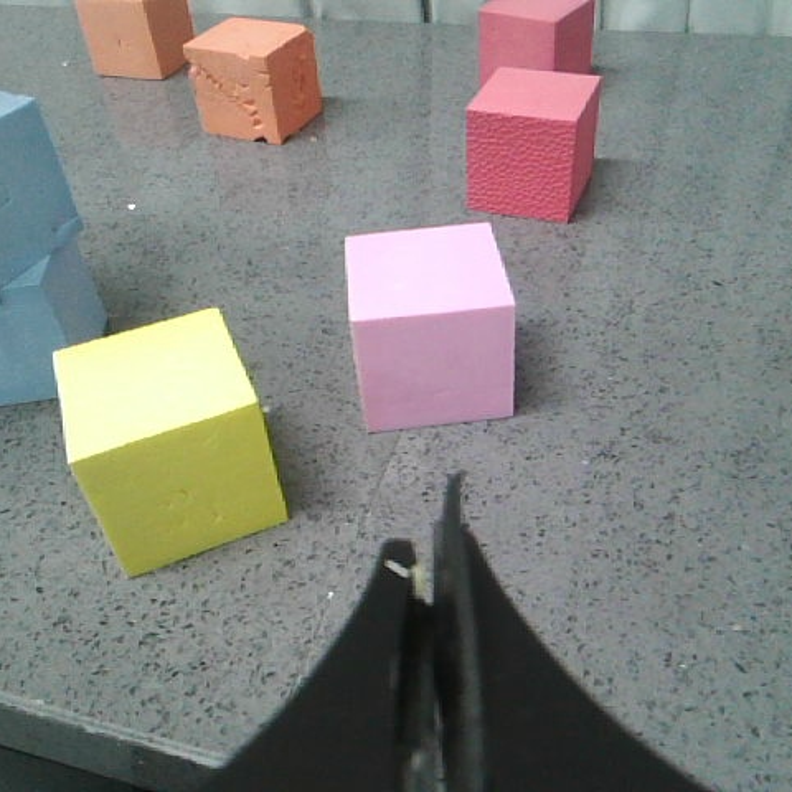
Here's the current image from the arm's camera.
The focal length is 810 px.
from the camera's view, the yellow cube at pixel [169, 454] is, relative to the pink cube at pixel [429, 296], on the left.
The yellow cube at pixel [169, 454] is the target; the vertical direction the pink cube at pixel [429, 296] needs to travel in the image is down.
